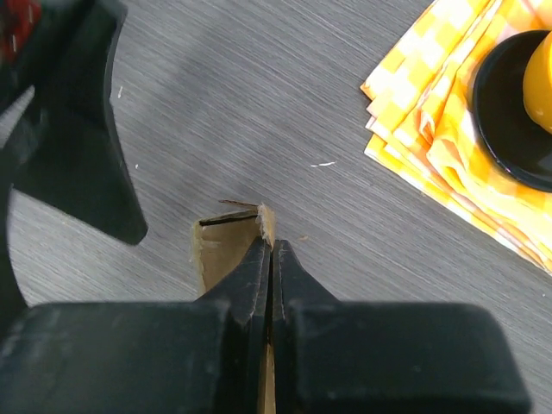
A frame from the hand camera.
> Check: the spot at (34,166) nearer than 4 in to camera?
no
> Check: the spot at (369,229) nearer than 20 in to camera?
yes
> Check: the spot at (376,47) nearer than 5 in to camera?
no
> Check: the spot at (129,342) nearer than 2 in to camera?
yes
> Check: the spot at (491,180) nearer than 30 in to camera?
yes
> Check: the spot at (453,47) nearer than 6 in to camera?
no
